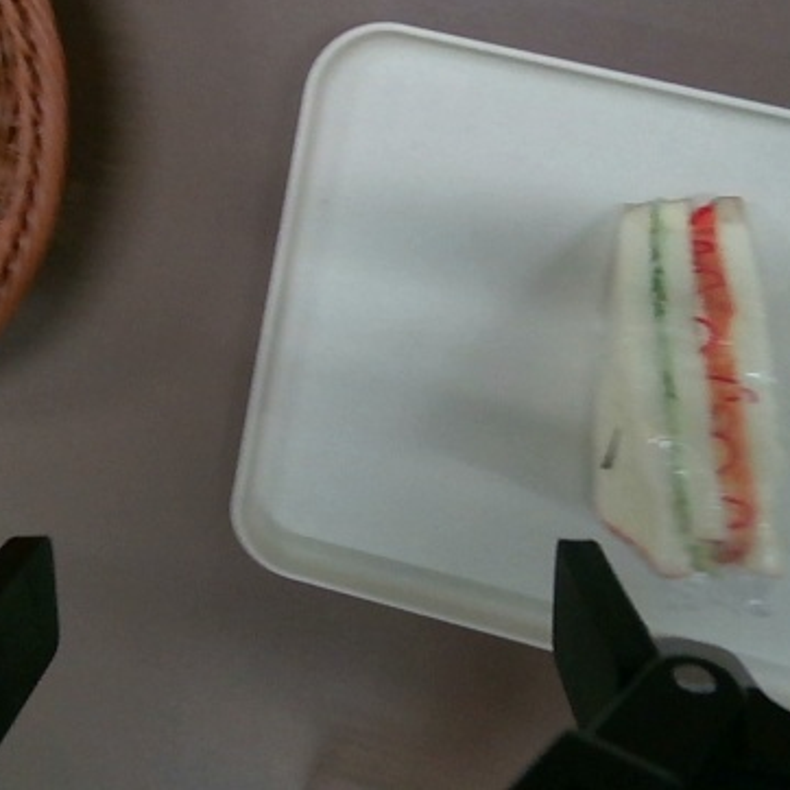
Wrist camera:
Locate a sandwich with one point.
(695, 389)
